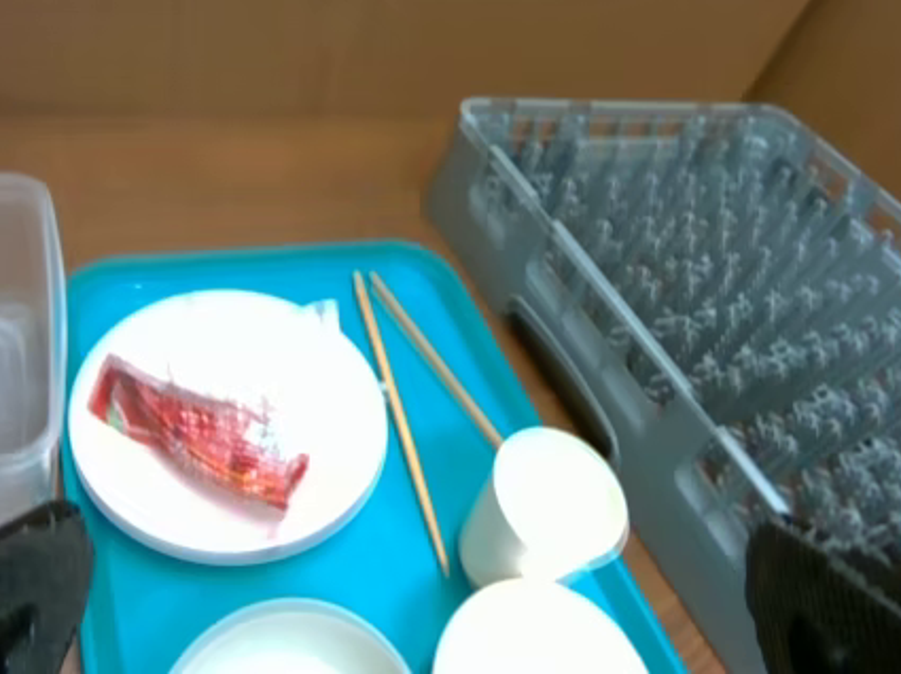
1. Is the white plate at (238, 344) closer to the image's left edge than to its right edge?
Yes
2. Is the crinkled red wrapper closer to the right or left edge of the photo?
Left
